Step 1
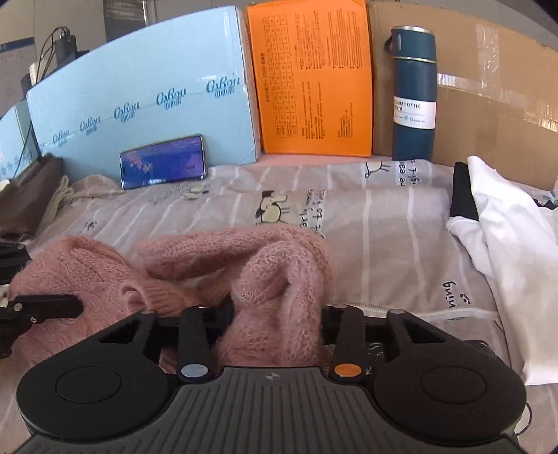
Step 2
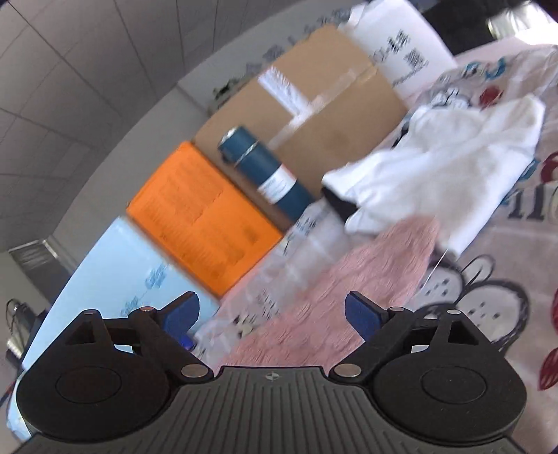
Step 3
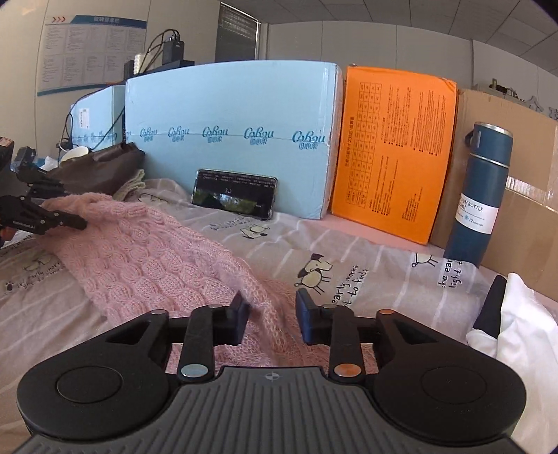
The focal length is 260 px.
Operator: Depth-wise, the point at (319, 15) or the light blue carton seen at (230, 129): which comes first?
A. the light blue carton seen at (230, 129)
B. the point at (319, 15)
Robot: A
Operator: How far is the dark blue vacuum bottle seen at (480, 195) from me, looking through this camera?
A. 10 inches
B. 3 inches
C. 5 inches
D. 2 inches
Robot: A
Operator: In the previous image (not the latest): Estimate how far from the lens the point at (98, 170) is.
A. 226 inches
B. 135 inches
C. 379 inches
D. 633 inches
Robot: B
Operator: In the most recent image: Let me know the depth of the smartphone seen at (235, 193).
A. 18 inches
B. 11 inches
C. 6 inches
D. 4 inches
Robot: A
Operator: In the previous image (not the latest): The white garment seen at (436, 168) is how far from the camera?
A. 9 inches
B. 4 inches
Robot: A
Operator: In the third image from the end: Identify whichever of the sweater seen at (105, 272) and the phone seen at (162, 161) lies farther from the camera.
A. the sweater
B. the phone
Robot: B
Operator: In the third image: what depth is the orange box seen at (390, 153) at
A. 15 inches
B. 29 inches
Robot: A
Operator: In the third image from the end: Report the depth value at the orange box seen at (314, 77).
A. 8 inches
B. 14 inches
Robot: B
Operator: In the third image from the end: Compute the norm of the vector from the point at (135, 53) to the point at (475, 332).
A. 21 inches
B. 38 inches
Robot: A
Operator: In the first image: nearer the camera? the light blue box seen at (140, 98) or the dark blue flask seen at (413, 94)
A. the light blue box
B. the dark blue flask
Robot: B
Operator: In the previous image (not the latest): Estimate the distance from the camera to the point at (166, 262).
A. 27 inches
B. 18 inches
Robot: B
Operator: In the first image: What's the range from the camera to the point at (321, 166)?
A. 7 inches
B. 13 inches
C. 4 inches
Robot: B
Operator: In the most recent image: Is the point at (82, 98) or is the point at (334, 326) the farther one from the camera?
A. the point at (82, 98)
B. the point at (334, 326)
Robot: A
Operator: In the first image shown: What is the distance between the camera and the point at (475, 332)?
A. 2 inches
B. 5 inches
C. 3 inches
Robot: B
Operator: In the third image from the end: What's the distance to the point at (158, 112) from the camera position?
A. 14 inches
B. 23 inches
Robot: A
